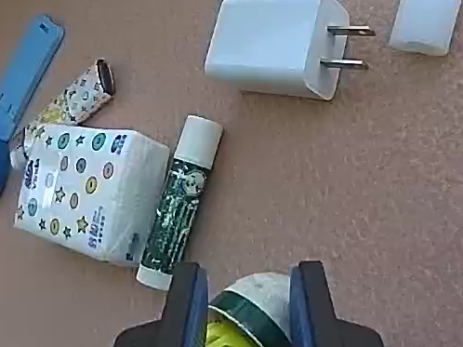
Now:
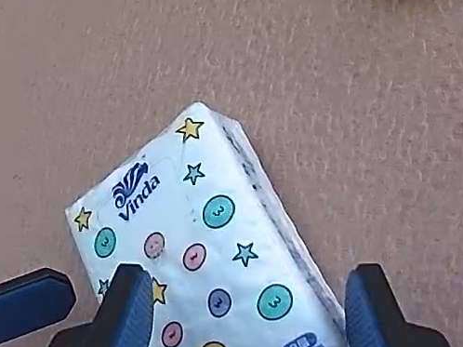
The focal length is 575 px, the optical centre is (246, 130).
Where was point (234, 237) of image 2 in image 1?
out of view
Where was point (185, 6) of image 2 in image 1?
[59, 306]
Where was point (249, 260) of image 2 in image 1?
out of view
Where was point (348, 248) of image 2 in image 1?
out of view
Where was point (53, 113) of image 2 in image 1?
out of view
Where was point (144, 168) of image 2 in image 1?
out of view
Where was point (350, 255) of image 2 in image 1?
out of view
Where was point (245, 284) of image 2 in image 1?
out of view
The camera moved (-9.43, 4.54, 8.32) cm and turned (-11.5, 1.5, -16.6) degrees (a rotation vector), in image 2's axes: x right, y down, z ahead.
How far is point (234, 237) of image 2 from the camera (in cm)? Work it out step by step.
In image 1: out of view, so can't triangulate
Estimated depth ≈ 13.0 cm
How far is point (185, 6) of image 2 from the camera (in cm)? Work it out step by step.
In image 1: (59, 306)
Lens distortion: too large to triangulate
Estimated depth ≈ 19.2 cm
